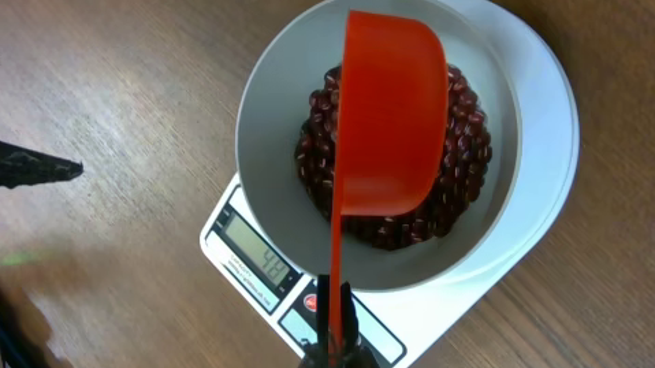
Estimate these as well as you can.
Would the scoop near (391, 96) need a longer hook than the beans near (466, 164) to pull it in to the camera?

No

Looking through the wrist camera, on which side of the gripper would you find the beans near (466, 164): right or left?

Right

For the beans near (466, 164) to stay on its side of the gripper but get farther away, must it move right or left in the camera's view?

Right

